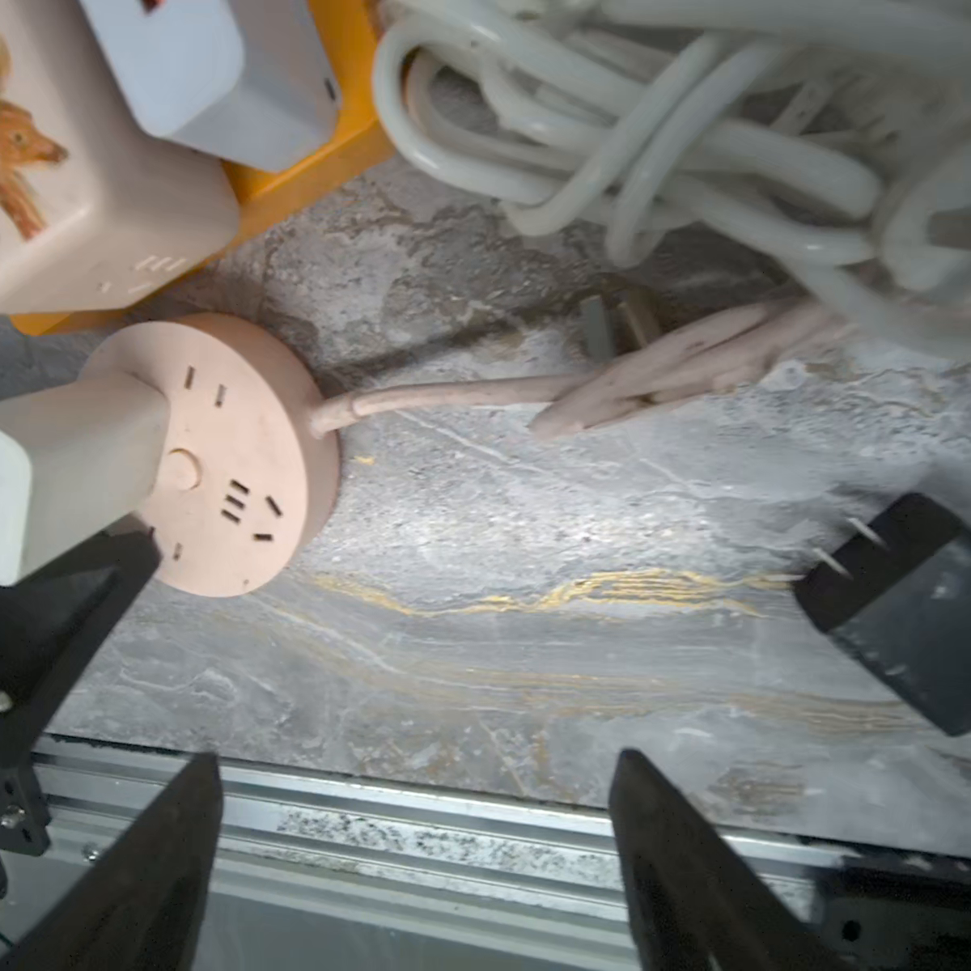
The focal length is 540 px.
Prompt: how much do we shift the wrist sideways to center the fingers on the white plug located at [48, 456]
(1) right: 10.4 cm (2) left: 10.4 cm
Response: (2)

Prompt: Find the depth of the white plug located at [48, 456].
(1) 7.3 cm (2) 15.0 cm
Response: (2)

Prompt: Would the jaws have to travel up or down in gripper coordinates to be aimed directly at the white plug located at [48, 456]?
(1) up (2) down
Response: (1)

